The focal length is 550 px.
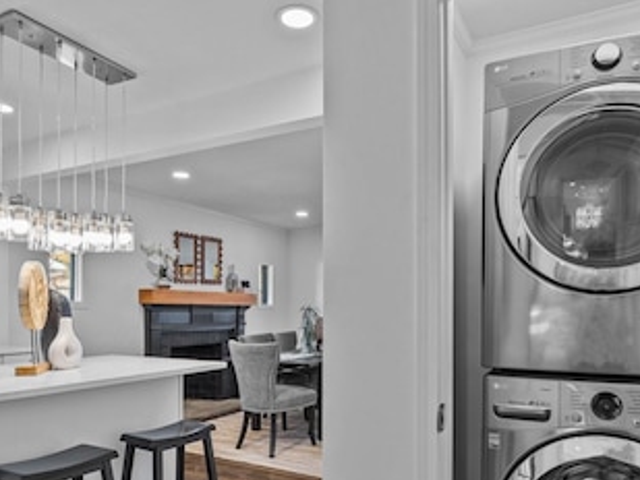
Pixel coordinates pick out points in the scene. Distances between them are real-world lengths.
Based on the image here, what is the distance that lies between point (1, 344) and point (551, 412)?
436cm

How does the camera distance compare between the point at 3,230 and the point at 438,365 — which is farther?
the point at 3,230

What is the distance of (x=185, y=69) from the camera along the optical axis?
3077 millimetres

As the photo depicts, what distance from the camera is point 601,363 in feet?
4.78

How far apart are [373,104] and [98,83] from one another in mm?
2352

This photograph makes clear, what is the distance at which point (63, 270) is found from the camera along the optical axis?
4956 mm

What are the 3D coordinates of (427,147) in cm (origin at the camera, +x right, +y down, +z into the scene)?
(27, -22, 139)

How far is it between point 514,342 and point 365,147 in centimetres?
71

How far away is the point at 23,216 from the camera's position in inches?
105

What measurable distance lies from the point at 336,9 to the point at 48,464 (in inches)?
73.9

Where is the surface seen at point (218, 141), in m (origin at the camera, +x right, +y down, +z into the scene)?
(-0.61, -0.57, 3.40)

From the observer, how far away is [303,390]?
442cm

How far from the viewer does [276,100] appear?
3.19 m

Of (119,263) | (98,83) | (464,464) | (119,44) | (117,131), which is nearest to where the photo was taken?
(464,464)

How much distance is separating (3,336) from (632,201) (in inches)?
180

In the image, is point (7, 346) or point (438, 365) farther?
point (7, 346)

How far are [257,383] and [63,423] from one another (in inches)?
78.1

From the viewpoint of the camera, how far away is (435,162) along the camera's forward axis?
1.40 metres

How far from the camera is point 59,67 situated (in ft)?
10.0

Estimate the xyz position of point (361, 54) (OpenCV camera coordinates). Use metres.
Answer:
(0.11, -0.48, 1.52)

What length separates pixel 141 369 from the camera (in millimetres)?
2633

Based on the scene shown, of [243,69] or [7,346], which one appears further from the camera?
[7,346]

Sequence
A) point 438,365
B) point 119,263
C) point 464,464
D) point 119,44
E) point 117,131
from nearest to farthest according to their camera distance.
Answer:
point 438,365
point 464,464
point 119,44
point 117,131
point 119,263
